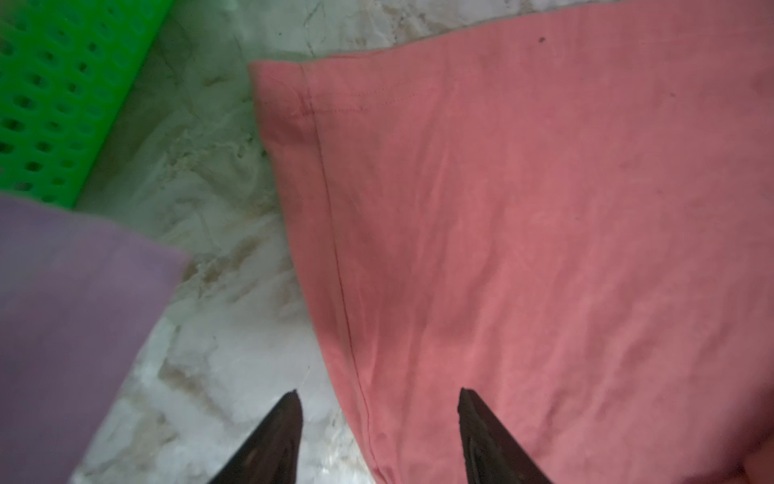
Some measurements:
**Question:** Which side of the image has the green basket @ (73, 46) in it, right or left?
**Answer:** left

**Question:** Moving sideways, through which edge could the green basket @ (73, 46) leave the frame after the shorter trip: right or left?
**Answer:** left

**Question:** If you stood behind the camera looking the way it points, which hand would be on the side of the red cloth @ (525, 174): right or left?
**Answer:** right

